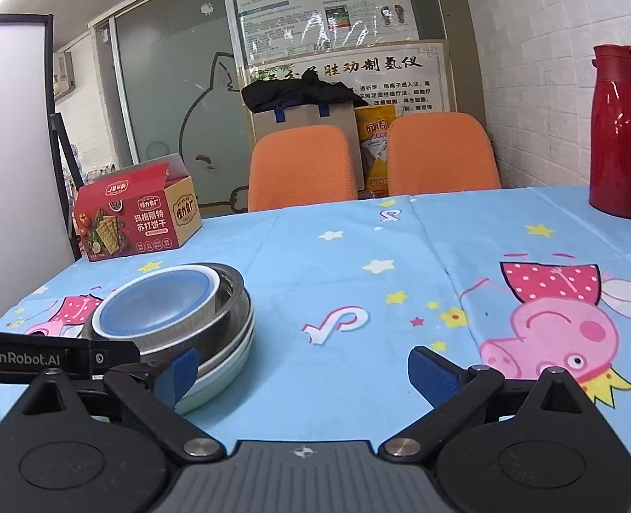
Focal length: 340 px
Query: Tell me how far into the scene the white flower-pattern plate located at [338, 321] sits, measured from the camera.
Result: no white flower-pattern plate visible
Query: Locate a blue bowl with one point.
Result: [158, 306]
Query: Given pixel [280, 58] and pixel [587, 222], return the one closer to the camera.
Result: pixel [587, 222]
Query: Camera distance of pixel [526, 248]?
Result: ~37.0 centimeters
